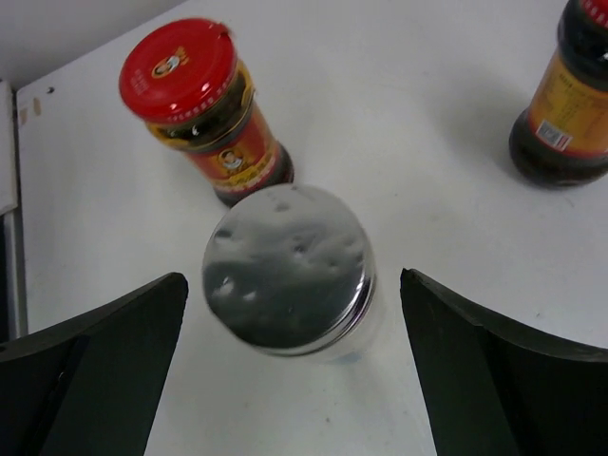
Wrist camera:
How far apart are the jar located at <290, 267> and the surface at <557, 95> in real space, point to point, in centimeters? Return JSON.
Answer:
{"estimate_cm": 17.8}
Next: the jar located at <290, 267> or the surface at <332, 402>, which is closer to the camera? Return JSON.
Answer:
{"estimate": "jar located at <290, 267>"}
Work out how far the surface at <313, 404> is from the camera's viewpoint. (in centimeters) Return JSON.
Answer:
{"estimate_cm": 24.1}
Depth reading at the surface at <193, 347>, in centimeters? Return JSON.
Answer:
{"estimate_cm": 27.5}
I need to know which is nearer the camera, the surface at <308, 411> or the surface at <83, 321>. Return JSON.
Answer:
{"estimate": "surface at <83, 321>"}
